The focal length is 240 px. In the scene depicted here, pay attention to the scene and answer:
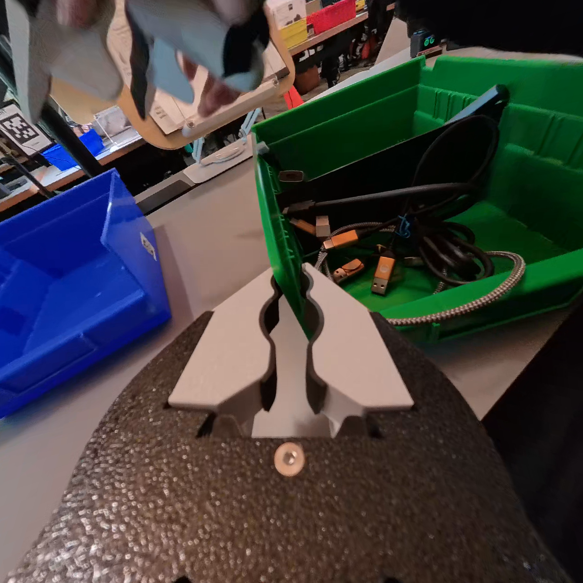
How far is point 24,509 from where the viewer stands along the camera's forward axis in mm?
175

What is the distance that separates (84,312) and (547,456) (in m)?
0.445

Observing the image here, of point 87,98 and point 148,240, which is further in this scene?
point 87,98

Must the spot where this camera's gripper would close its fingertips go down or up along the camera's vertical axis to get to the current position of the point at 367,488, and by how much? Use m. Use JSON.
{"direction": "down", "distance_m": 0.051}

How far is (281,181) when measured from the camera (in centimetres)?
24.9

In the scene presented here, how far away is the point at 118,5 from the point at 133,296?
500 millimetres

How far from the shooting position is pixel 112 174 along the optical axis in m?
0.349

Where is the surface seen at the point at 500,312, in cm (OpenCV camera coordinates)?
(11.7, 1.2, 13.8)

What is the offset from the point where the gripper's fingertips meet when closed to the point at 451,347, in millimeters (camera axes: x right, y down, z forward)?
(106, 51, 10)

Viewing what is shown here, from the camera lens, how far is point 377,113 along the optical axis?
302 millimetres

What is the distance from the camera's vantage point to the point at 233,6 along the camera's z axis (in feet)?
0.419

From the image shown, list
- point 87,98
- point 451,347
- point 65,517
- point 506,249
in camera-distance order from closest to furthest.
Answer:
1. point 65,517
2. point 451,347
3. point 506,249
4. point 87,98

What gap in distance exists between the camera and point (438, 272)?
0.177 meters

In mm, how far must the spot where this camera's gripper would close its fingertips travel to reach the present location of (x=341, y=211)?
94

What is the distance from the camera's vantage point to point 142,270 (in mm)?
251

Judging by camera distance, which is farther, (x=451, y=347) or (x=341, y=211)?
(x=341, y=211)

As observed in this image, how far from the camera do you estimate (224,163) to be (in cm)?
56.0

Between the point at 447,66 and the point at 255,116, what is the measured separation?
0.420m

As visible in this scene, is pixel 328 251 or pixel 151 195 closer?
pixel 328 251

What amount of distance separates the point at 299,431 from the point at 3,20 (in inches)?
26.22

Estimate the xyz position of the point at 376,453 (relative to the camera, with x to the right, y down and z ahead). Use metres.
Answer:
(0.018, 0.034, 0.051)

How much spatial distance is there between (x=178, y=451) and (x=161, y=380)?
0.96 inches

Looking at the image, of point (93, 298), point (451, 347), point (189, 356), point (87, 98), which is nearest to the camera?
point (189, 356)

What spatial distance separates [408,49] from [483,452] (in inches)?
46.64

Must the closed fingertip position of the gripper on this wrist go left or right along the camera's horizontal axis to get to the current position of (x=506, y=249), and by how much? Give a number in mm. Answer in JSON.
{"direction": "right", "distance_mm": 172}

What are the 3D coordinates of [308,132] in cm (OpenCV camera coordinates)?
(2.1, -19.8, 30.5)

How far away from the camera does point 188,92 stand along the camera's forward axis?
0.726 ft
